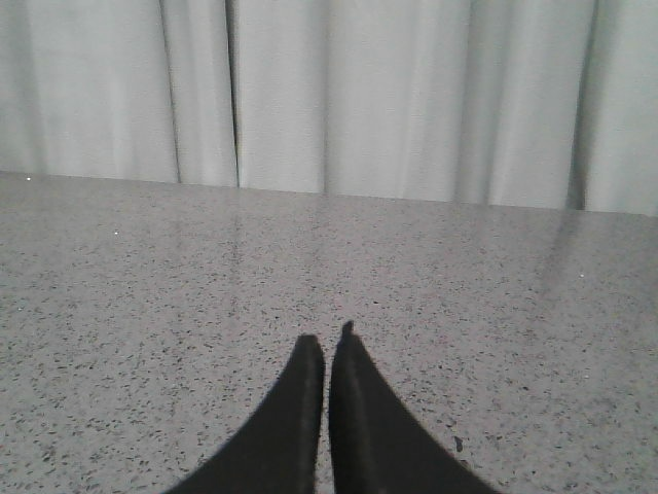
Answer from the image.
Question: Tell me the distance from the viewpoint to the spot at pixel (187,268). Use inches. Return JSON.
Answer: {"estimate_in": 15.8}

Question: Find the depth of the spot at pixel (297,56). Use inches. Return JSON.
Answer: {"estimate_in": 22.4}

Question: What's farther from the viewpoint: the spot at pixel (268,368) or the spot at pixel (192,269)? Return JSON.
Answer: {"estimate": "spot at pixel (192,269)"}

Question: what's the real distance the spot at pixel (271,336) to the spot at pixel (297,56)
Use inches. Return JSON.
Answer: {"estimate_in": 14.3}

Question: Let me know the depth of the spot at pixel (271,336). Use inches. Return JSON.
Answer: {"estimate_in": 12.4}

